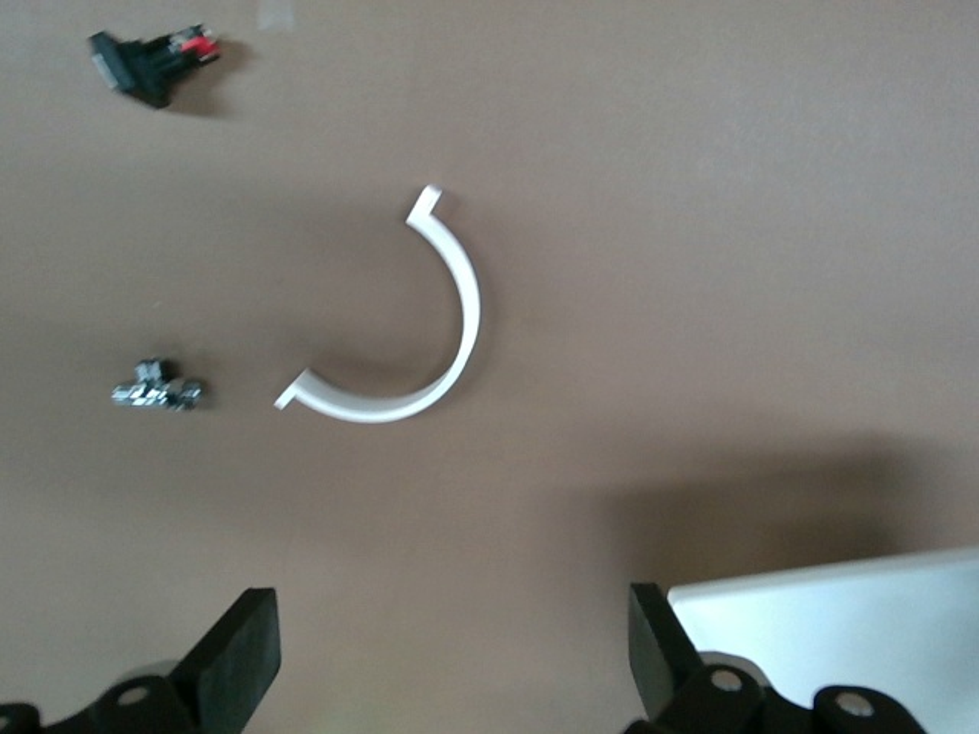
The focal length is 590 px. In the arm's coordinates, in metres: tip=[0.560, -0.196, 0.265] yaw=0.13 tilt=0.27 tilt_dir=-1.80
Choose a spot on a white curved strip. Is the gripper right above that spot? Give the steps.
White curved strip: pixel (348, 405)
Where the gripper would land: (515, 331)
Error right in the image ≈ -0.124 m
Error up in the image ≈ -0.052 m
Image right, in the arm's axes = (cos(yaw), sin(yaw)) = (cos(0.13), sin(0.13)) = (0.992, 0.130)
Image up, in the arm's axes = (-sin(yaw), cos(yaw)) = (-0.130, 0.992)
Move = error right × image right + error up × image up = -0.124 × (0.992, 0.130) + (-0.052) × (-0.130, 0.992) = (-0.116, -0.068) m
New position = tip + move = (0.560, -0.196) + (-0.116, -0.068) = (0.444, -0.264) m
Distance to move = √((-0.116)² + (-0.068)²) = 0.134 m
Lined up (within 0.02 m)? 0.134 ≥ 0.02, so no
